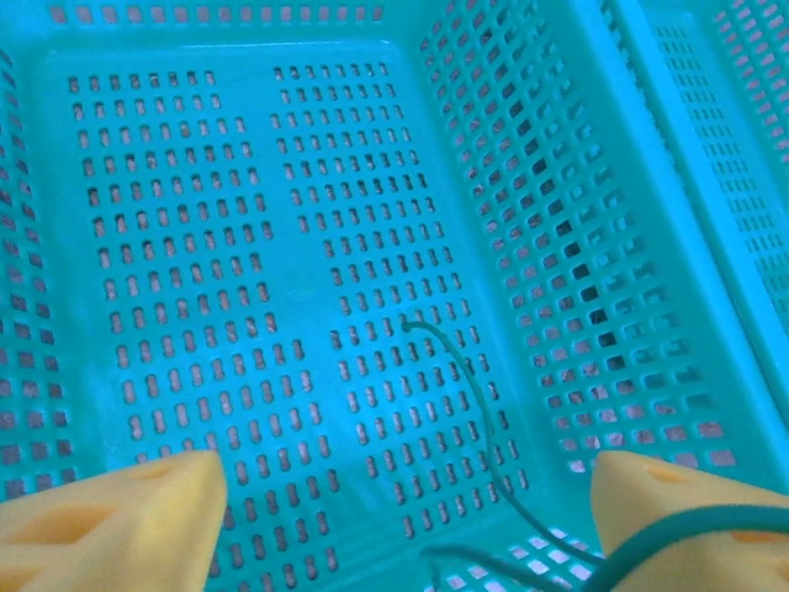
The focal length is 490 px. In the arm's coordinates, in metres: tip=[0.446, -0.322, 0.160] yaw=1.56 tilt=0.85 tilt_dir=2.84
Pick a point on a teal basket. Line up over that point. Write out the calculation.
Teal basket: at (248, 185)
Where the gripper would land: (316, 478)
Gap right in the image ≈ -0.042 m
Gap up in the image ≈ 0.137 m
Image right, in the arm's axes = (cos(yaw), sin(yaw)) = (cos(1.56), sin(1.56)) = (0.011, 1.000)
Image up, in the arm's axes = (-sin(yaw), cos(yaw)) = (-1.000, 0.011)
Move = gap right × image right + gap up × image up = -0.042 × (0.011, 1.000) + 0.137 × (-1.000, 0.011) = (-0.137, -0.040) m
Target = tip + move = (0.446, -0.322) + (-0.137, -0.040) = (0.309, -0.362) m
Length of the move = √((-0.137)² + (-0.040)²) = 0.143 m
Lined up already (within 0.02 m)? 0.143 ≥ 0.02, so no
